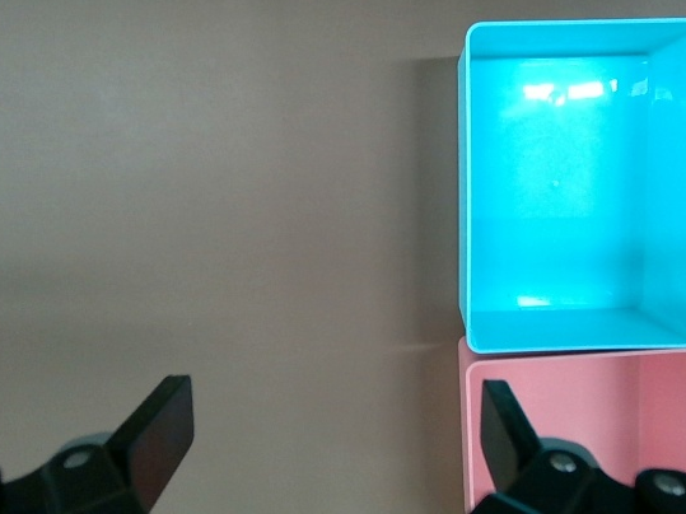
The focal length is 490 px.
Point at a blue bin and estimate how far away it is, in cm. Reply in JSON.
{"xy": [589, 116], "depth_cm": 56.6}
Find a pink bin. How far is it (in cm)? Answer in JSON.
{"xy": [631, 406], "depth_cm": 59.6}
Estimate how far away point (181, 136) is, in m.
0.571
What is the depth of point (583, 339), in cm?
50.4
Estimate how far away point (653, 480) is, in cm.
9.8
